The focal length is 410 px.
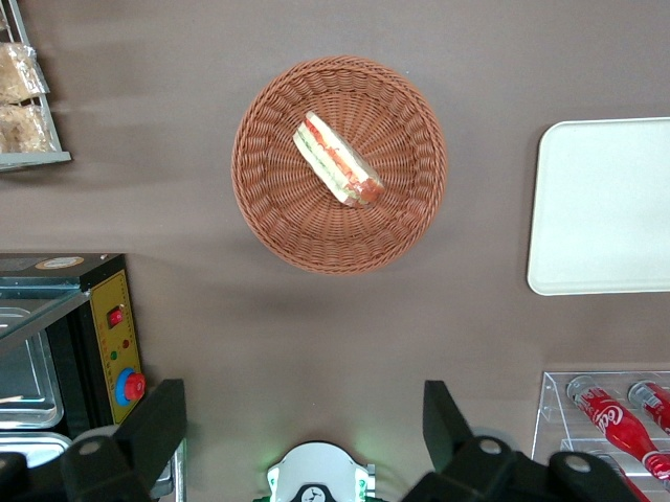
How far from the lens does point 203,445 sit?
2.470 ft

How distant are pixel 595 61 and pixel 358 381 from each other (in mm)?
603

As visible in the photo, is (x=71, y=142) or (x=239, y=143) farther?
(x=71, y=142)

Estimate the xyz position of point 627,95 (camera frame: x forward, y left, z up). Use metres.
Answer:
(0.570, -0.409, 0.227)

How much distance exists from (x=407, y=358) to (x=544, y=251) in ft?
0.921

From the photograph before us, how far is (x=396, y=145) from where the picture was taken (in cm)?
58.1

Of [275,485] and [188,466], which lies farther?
[188,466]

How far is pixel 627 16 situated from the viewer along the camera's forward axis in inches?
21.39

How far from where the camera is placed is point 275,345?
2.271 ft

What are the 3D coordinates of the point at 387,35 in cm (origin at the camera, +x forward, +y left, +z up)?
(55.4, -6.9, 30.4)

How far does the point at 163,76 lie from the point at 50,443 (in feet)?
1.856

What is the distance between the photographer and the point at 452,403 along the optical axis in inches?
5.08

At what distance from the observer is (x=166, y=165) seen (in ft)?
2.001

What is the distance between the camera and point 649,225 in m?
0.619

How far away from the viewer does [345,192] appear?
48.7 centimetres

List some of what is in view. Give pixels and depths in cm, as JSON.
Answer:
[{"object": "basket", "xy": [271, 209], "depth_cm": 60.6}]

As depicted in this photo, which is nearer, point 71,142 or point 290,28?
point 290,28

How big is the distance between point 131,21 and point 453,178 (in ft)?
1.658
